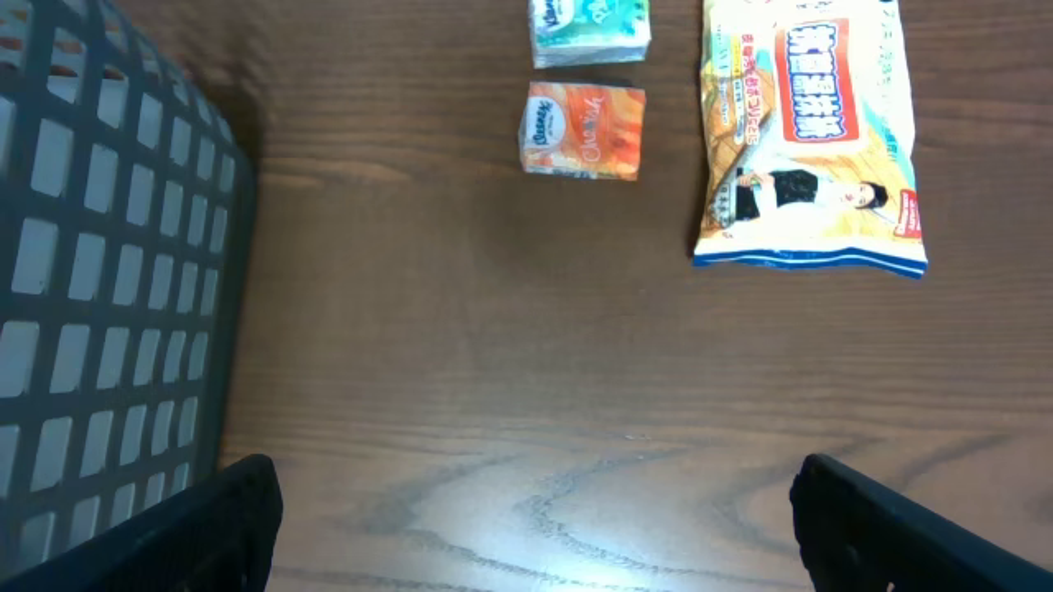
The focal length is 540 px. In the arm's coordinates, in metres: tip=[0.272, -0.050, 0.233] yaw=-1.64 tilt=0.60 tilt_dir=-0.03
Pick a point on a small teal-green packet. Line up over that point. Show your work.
Small teal-green packet: at (586, 32)
Spot straight below the gripper: (539, 405)
Offset right in the image ≈ 0.028 m
Offset up in the image ≈ 0.231 m
Image right, in the arm's axes = (cos(yaw), sin(yaw)) = (cos(-1.64), sin(-1.64)) = (-0.069, -0.998)
Image up, in the arm's axes = (-sin(yaw), cos(yaw)) = (0.998, -0.069)
Move = offset right × image right + offset up × image up = 0.028 × (-0.069, -0.998) + 0.231 × (0.998, -0.069) = (0.229, -0.044) m
Target = tip + move = (0.272, -0.050) + (0.229, -0.044) = (0.501, -0.094) m
Length of the move = √(0.229² + (-0.044)²) = 0.233 m
Lined up before moving (within 0.02 m)? 0.233 ≥ 0.02, so no
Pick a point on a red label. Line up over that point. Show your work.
Red label: at (820, 120)
Spot straight below the gripper: (539, 405)
Offset right in the image ≈ 0.163 m
Offset up in the image ≈ 0.169 m
Image right, in the arm's axes = (cos(yaw), sin(yaw)) = (cos(-1.64), sin(-1.64)) = (-0.069, -0.998)
Image up, in the arm's axes = (-sin(yaw), cos(yaw)) = (0.998, -0.069)
Move = offset right × image right + offset up × image up = 0.163 × (-0.069, -0.998) + 0.169 × (0.998, -0.069) = (0.157, -0.174) m
Target = tip + move = (0.272, -0.050) + (0.157, -0.174) = (0.429, -0.224) m
Length of the move = √(0.157² + (-0.174)²) = 0.234 m
Lined up before moving (within 0.02 m)? 0.234 ≥ 0.02, so no
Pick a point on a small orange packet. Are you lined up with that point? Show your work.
Small orange packet: at (583, 117)
Spot straight below the gripper: (539, 405)
Offset right in the image ≈ 0.026 m
Offset up in the image ≈ 0.176 m
Image right, in the arm's axes = (cos(yaw), sin(yaw)) = (cos(-1.64), sin(-1.64)) = (-0.069, -0.998)
Image up, in the arm's axes = (-sin(yaw), cos(yaw)) = (0.998, -0.069)
Move = offset right × image right + offset up × image up = 0.026 × (-0.069, -0.998) + 0.176 × (0.998, -0.069) = (0.174, -0.038) m
Target = tip + move = (0.272, -0.050) + (0.174, -0.038) = (0.446, -0.088) m
Length of the move = √(0.174² + (-0.038)²) = 0.178 m
Lined up (within 0.02 m)? 0.178 ≥ 0.02, so no
